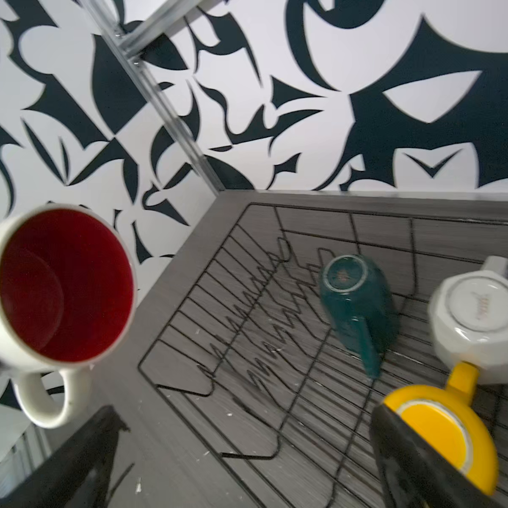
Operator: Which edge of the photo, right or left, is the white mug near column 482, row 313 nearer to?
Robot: right
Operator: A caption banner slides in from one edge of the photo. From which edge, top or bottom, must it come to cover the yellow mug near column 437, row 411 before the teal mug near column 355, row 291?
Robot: bottom
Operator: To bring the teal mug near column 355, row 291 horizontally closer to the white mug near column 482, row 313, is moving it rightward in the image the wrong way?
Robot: no
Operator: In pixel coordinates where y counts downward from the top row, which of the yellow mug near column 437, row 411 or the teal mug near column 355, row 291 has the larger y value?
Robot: the yellow mug
